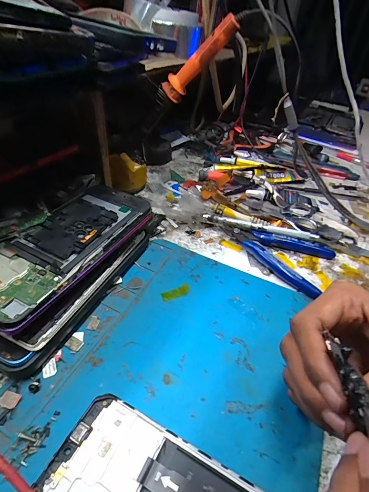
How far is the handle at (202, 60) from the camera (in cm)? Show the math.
Opposite edges: (233, 15), (166, 96)
Real size parallel to the image plane ≈ 12.8 cm
Apparent size = sqrt((233 - 166)^2 + (96 - 15)^2) = 105 px
Focal length ≈ 270 px
Distance = focal length * real size / apparent size = 270 * 12.8 / 105 = 32.9 cm
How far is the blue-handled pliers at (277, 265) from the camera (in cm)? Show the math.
Opposite edges: (237, 229), (313, 299)
Real size parallel to the image plane ≈ 11.3 cm
Apparent size = sqrt((313 - 237)^2 + (299 - 229)^2) = 103 px
Distance = focal length * real size / apparent size = 270 * 11.3 / 103 = 29.6 cm
